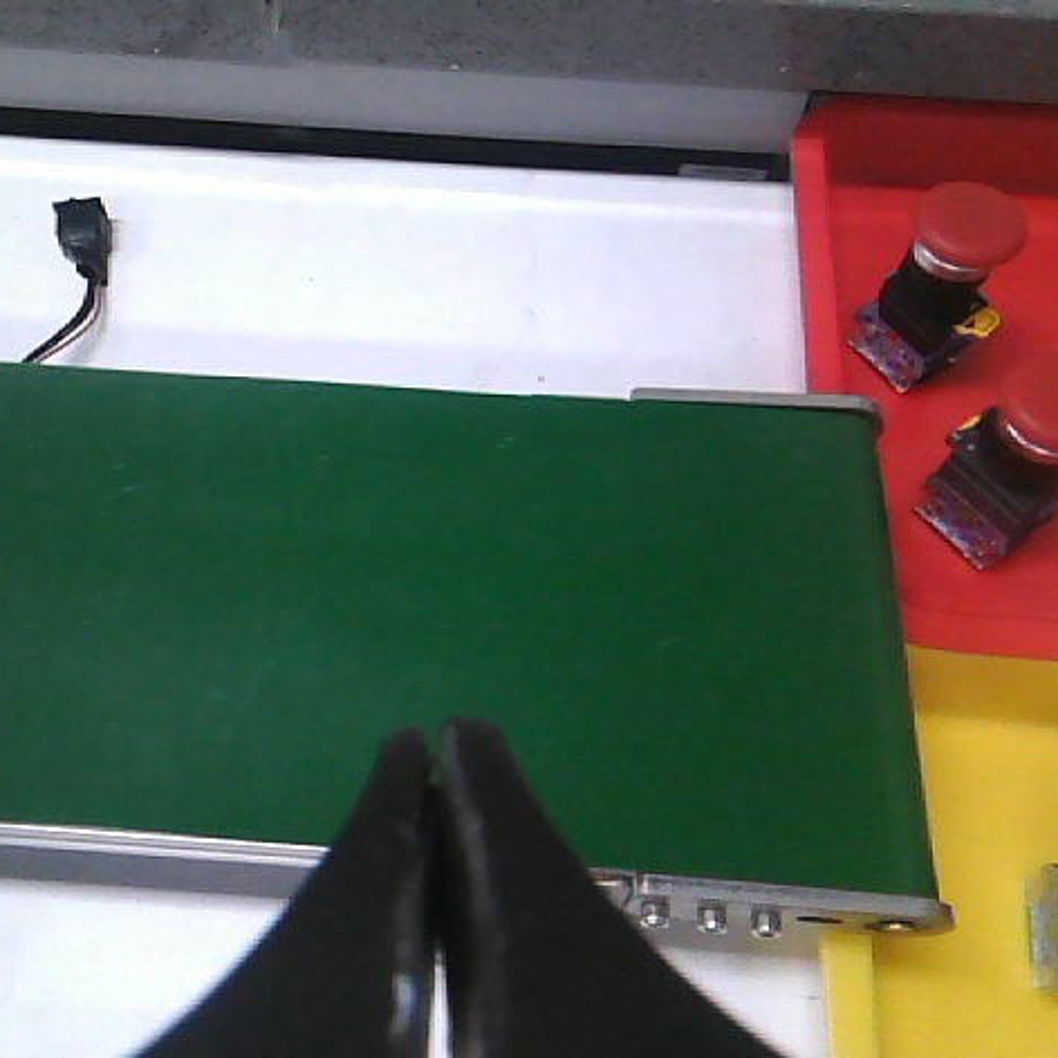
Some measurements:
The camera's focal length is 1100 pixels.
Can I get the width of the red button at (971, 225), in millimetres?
35 millimetres
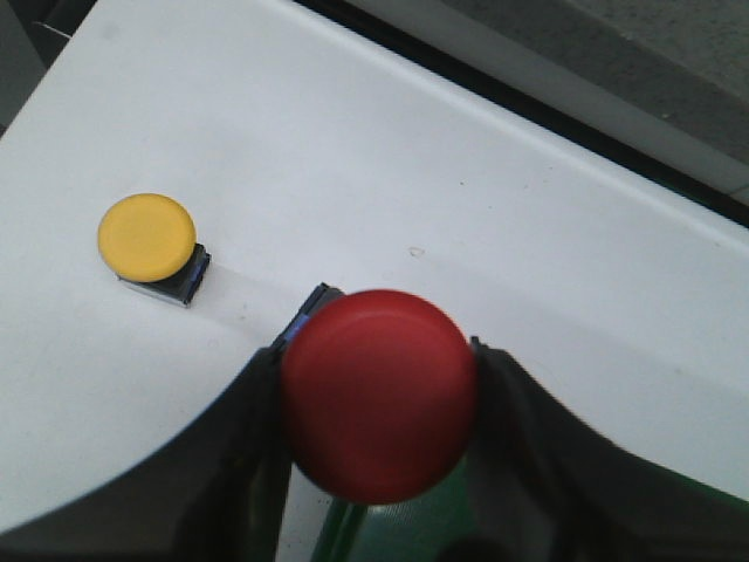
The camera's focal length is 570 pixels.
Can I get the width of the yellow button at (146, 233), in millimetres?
37 millimetres
